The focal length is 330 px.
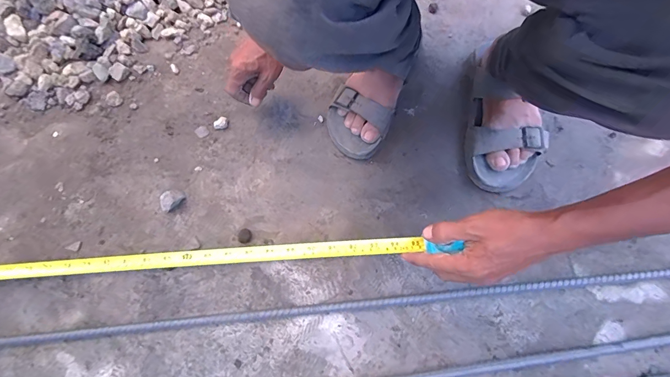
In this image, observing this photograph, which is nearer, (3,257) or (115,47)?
(3,257)

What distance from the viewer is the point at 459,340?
468 millimetres

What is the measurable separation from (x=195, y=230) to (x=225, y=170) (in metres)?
0.110

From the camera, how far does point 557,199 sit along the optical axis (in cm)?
52.6

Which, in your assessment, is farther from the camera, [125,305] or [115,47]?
[115,47]

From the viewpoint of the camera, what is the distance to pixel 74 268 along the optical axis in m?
0.410

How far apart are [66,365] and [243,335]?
0.247 m

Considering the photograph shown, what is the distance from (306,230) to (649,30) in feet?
1.426

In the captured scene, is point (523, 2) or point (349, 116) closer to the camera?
point (349, 116)

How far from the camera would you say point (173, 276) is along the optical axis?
0.503 meters

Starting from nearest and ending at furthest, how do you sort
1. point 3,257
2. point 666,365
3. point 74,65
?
point 666,365, point 3,257, point 74,65

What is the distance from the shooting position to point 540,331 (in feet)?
1.530

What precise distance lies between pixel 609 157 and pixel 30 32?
3.553 feet

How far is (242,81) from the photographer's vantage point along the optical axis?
516 millimetres

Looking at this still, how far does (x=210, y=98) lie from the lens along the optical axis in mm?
622

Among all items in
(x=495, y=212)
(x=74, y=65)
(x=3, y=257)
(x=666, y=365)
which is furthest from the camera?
(x=74, y=65)

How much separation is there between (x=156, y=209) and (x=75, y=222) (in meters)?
0.131

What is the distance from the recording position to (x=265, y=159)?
57.5 cm

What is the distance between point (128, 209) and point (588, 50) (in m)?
0.623

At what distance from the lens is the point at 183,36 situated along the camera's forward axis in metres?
0.675

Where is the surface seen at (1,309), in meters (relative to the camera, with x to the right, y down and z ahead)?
(-0.493, 0.179, 0.492)

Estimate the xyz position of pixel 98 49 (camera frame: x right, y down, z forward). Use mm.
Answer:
(-463, -273, 653)

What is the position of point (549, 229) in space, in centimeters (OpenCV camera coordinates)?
(19.3, 3.7, 30.1)
